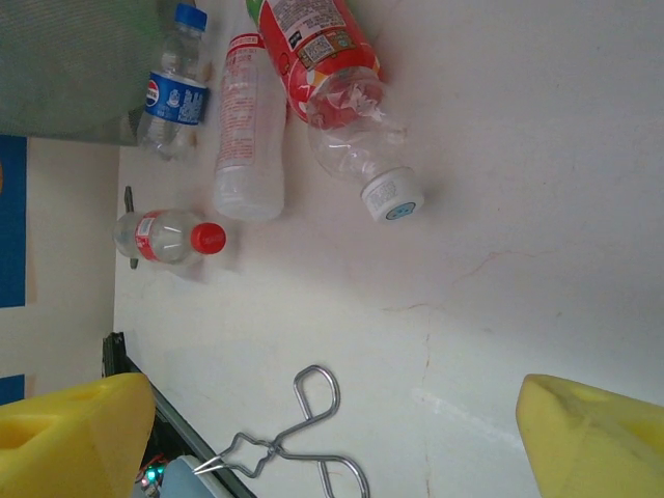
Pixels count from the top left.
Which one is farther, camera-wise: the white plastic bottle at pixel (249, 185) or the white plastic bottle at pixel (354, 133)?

the white plastic bottle at pixel (249, 185)

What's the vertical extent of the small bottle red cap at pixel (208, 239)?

4.5 centimetres

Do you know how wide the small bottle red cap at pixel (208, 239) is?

3.1 centimetres

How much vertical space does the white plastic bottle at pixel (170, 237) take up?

6.3 centimetres

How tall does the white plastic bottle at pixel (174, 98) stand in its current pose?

5.9 centimetres

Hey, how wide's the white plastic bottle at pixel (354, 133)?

5.6 centimetres

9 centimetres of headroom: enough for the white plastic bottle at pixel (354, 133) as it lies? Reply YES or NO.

YES

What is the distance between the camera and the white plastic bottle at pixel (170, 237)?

41.2 centimetres

